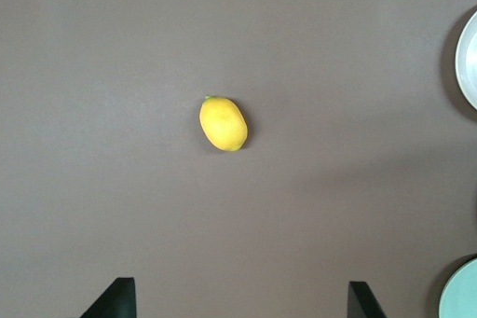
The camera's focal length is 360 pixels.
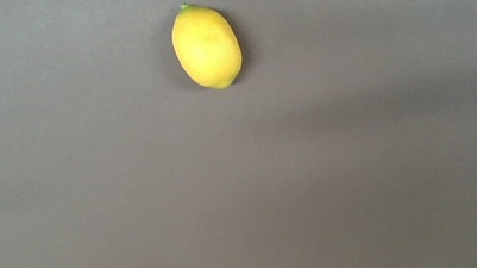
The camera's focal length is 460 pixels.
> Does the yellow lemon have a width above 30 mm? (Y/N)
Y
